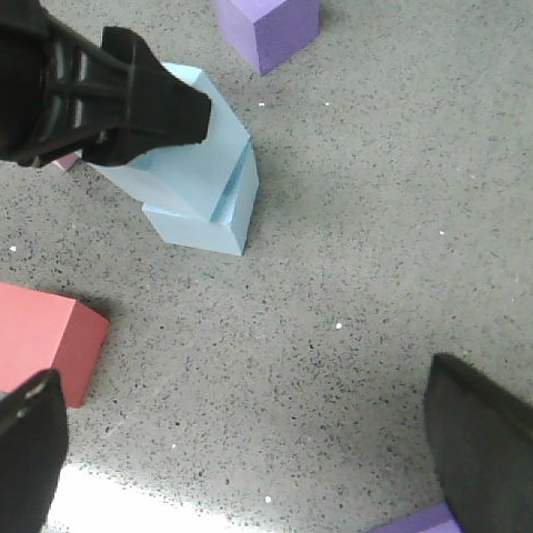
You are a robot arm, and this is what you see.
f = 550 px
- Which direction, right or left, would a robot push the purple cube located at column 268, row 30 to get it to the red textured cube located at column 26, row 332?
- Left.
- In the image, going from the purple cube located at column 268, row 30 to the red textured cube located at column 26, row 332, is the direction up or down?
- Down.
